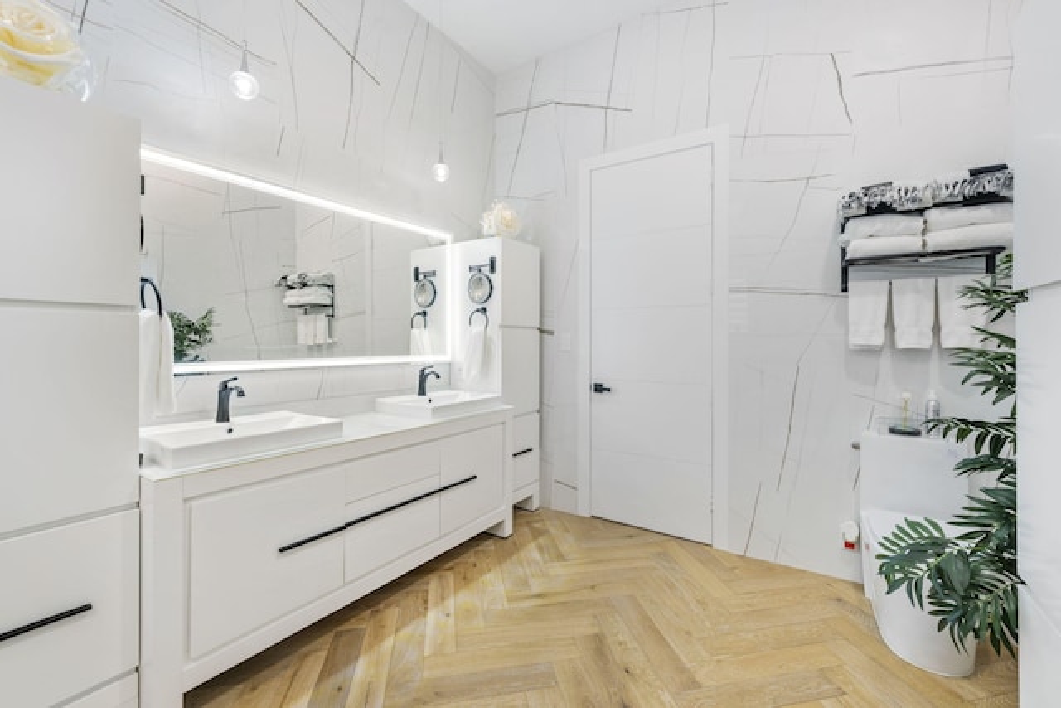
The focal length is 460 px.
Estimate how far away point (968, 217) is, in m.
1.885
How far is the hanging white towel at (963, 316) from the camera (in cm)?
196.4
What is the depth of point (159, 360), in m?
1.590
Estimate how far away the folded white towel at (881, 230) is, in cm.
204.9
